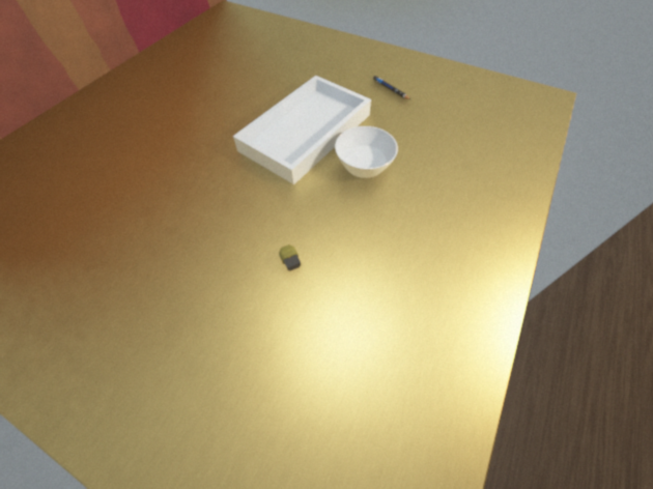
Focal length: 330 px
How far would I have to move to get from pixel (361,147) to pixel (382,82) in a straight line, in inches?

7.1 inches.

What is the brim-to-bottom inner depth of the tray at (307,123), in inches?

0.9 inches.

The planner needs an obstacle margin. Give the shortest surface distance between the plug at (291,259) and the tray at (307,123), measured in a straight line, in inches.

4.3 inches.

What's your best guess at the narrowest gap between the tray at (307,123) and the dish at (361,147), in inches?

0.6 inches.

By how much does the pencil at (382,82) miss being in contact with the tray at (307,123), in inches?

3.0 inches.

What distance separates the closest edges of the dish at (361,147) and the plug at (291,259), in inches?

5.5 inches.

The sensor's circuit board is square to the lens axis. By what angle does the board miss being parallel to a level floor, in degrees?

32 deg.

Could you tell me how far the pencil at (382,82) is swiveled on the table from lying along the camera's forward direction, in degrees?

39 deg.

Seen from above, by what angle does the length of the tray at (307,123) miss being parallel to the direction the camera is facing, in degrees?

39 deg.

